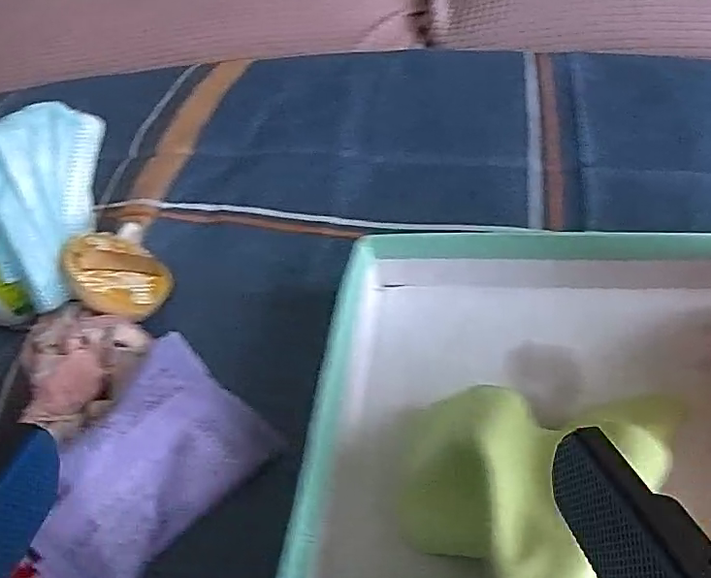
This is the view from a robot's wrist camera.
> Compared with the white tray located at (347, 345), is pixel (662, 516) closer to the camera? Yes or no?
Yes
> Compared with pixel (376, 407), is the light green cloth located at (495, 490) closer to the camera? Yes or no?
Yes
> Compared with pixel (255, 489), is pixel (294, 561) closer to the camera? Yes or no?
Yes
